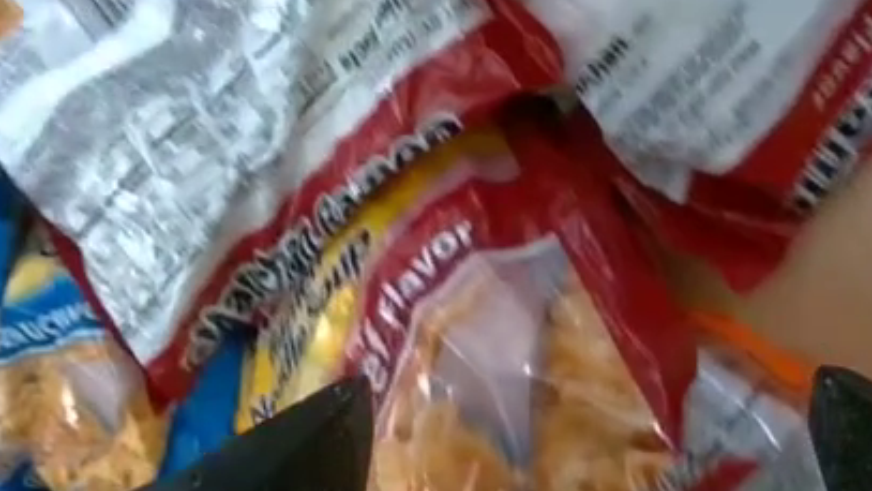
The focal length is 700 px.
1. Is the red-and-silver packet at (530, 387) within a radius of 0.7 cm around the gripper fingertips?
nope
